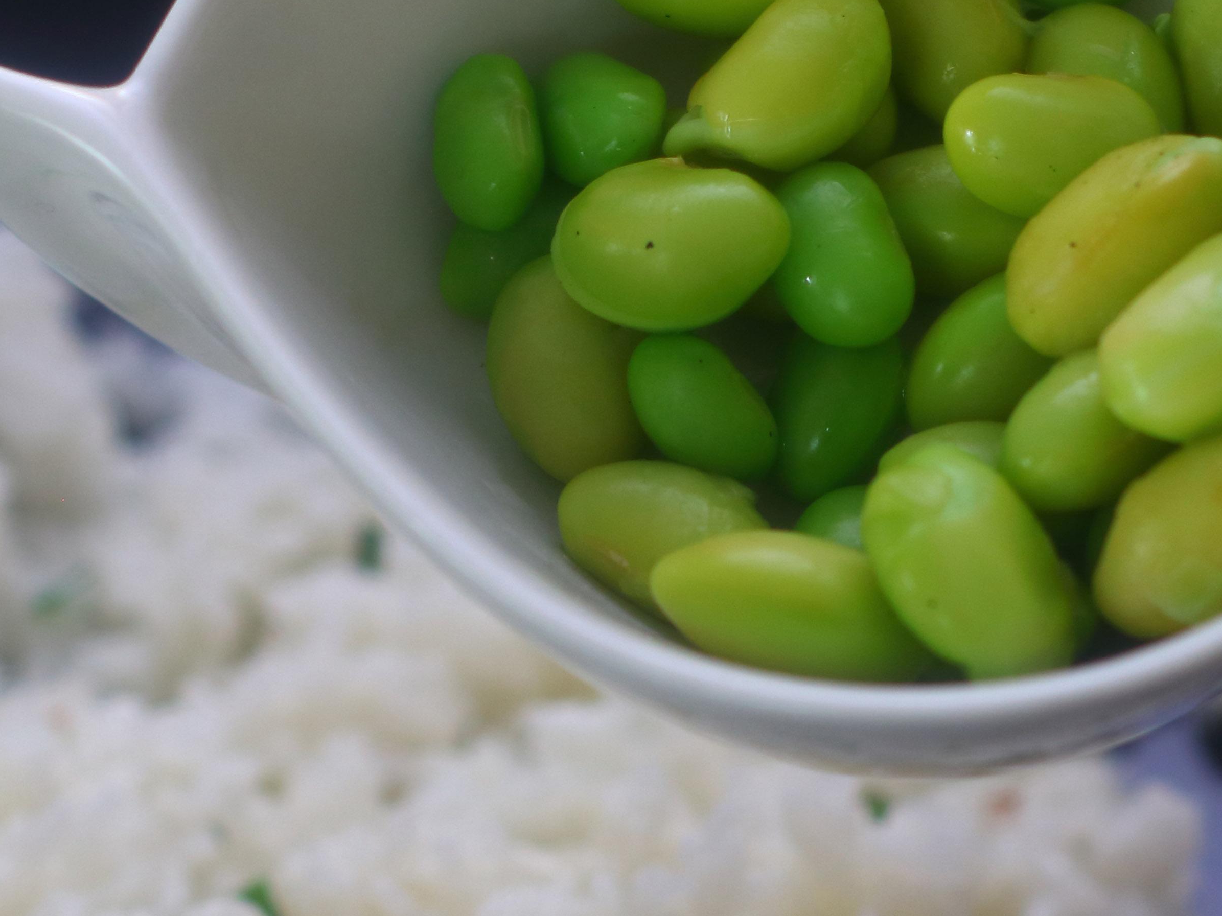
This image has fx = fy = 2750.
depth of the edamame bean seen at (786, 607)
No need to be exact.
15 centimetres
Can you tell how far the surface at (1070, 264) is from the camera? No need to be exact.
15 centimetres
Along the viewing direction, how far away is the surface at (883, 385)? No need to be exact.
17 centimetres
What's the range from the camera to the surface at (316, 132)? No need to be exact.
17 centimetres
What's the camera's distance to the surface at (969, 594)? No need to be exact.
15 centimetres
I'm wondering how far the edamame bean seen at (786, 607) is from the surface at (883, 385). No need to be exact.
2 centimetres
